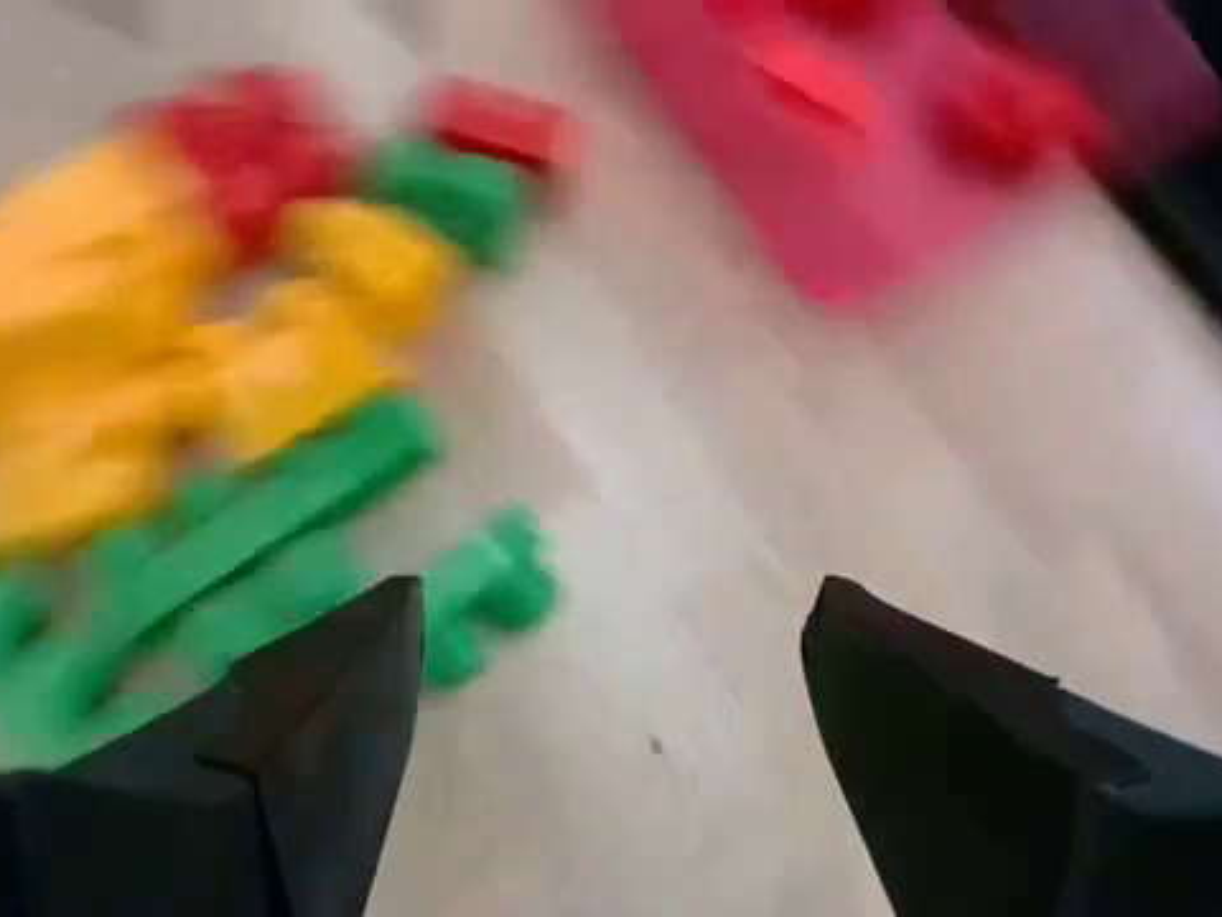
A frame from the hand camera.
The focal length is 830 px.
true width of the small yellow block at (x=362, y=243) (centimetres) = 3.8
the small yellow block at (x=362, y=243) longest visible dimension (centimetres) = 6.1
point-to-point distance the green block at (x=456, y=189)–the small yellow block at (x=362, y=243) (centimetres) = 4.1
